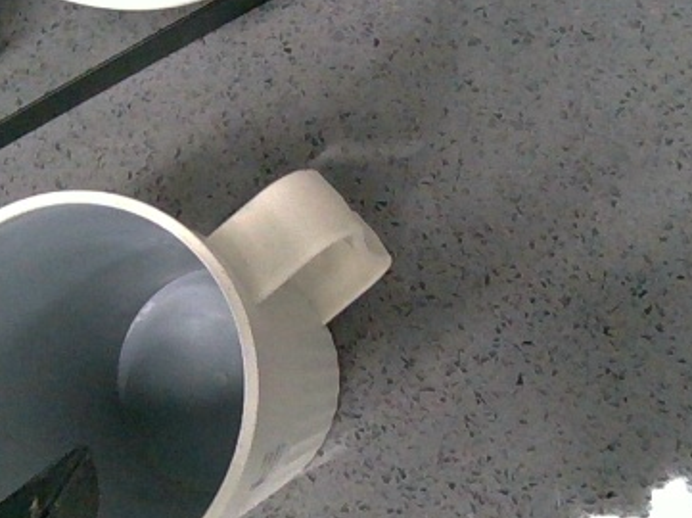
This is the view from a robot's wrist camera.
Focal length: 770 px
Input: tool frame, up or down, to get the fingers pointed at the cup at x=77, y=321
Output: down
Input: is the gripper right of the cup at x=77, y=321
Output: Yes.
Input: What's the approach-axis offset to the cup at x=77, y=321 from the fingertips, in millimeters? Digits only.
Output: 106
